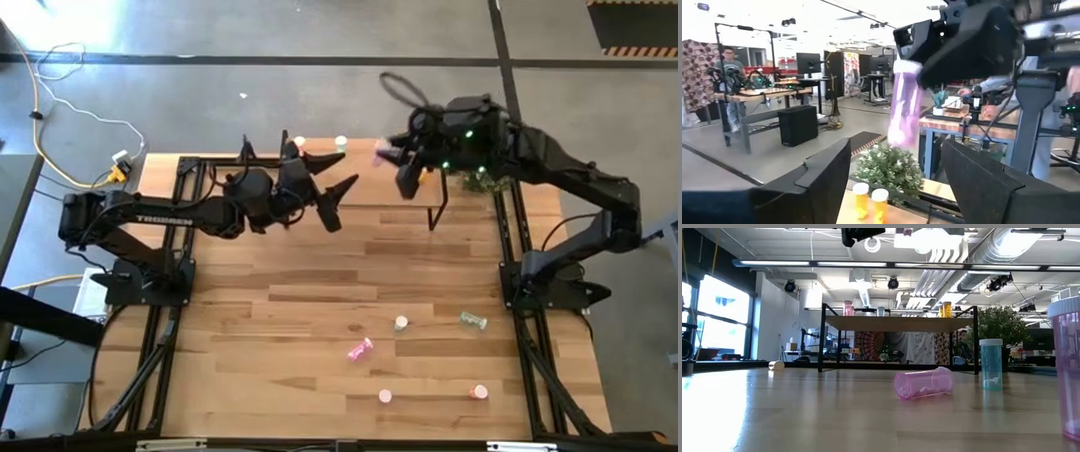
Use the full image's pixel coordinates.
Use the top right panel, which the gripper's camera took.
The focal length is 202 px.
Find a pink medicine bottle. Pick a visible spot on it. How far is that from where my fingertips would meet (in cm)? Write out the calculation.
Where the fingertips would meet: at (900, 148), depth ~ 11.0 cm
Pink medicine bottle: at (903, 103), depth ~ 10.8 cm
Forward = object depth - fingertip depth = 10.8 - 11.0 = -0.2 cm
Right of the fingertips ~ 0.1 cm
Down from the fingertips ~ -2.4 cm
Straight-line distance = sqrt(forward**2 + right**2 + down**2) = sqrt((-0.2)**2 + 0.1**2 + (-2.4)**2) = 2.4 cm
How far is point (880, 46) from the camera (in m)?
5.822
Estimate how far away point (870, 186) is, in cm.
48.1
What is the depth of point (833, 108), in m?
4.704
